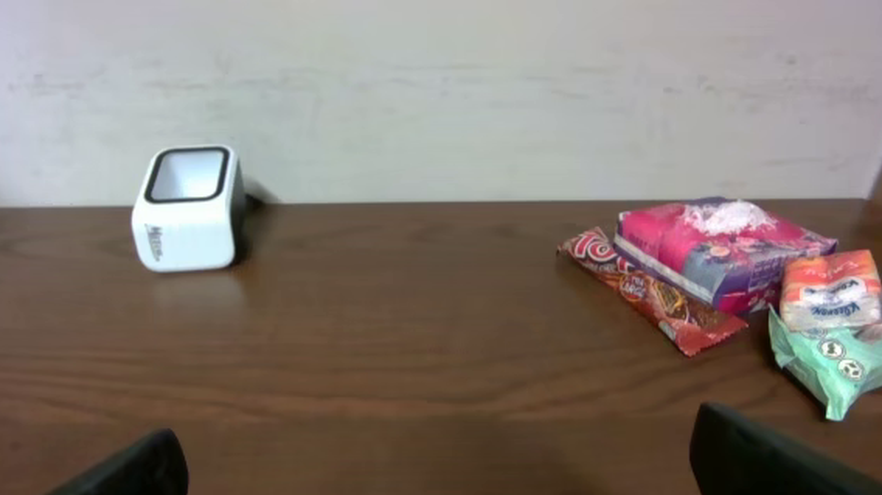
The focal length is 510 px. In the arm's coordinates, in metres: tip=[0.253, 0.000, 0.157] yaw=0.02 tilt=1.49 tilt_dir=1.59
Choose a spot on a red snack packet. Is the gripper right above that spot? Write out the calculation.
Red snack packet: pixel (697, 326)
Spot straight below the gripper: below the image
Offset right in the image ≈ 0.203 m
Offset up in the image ≈ 0.243 m
Image right, in the arm's axes = (cos(yaw), sin(yaw)) = (cos(0.02), sin(0.02)) = (1.000, 0.020)
Image up, in the arm's axes = (-sin(yaw), cos(yaw)) = (-0.020, 1.000)
Move = offset right * image right + offset up * image up = 0.203 * (1.000, 0.020) + 0.243 * (-0.020, 1.000) = (0.198, 0.247) m
New position = tip + move = (0.253, 0.000) + (0.198, 0.247) = (0.451, 0.247) m
Length of the move = sqrt(0.198^2 + 0.247^2) = 0.317 m
Lined up (within 0.02 m)? 0.317 >= 0.02, so no
